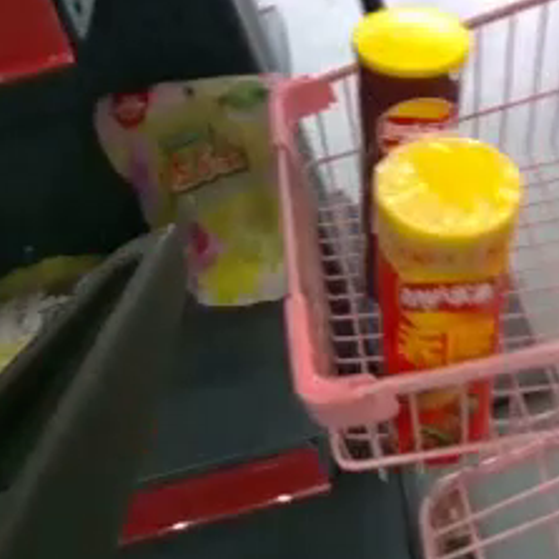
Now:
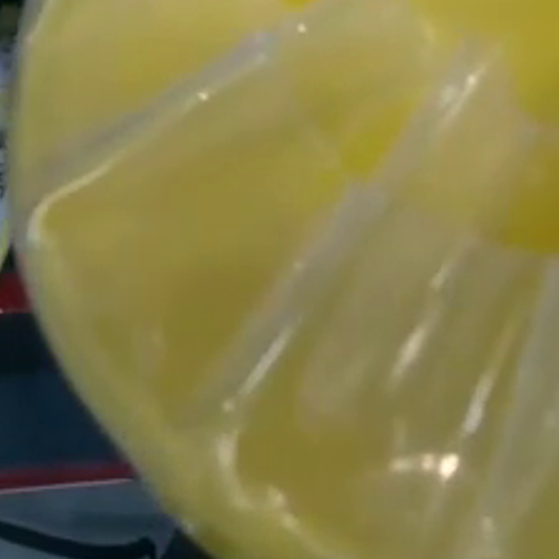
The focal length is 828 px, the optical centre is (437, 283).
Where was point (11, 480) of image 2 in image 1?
out of view
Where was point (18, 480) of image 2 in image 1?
out of view
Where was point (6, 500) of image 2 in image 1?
out of view
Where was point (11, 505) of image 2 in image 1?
out of view
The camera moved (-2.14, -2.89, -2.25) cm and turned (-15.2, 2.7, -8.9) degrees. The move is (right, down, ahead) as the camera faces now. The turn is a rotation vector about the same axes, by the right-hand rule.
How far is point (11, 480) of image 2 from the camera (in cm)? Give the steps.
Match in image 1: out of view, so can't triangulate
Estimated depth ≈ 104.2 cm
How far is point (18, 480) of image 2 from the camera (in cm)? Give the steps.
Match in image 1: out of view, so can't triangulate
Estimated depth ≈ 104.2 cm
